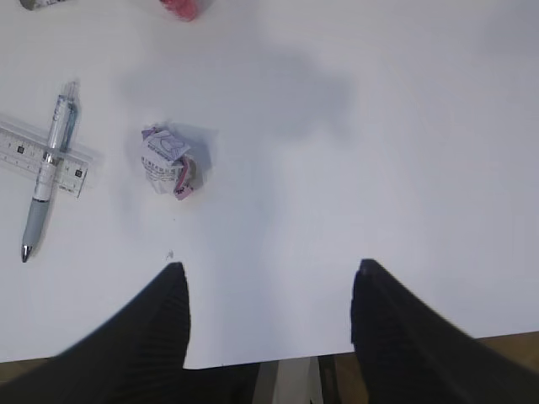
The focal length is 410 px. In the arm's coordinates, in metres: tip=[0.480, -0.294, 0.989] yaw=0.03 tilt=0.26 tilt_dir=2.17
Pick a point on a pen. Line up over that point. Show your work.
Pen: at (66, 111)
Going straight down, the gripper lands at: (298, 165)
Gap right in the picture ≈ -0.179 m
Gap up in the picture ≈ 0.039 m
Picture right, in the arm's axes = (cos(yaw), sin(yaw)) = (cos(0.03), sin(0.03)) = (1.000, 0.030)
Picture up, in the arm's axes = (-sin(yaw), cos(yaw)) = (-0.030, 1.000)
Move = gap right · picture right + gap up · picture up = -0.179 · (1.000, 0.030) + 0.039 · (-0.030, 1.000) = (-0.180, 0.034) m
Goal = tip + move = (0.480, -0.294) + (-0.180, 0.034) = (0.300, -0.260) m
Distance to move = √((-0.180)² + 0.034²) = 0.183 m
Lined up before the move (within 0.02 m)? 0.183 ≥ 0.02, so no
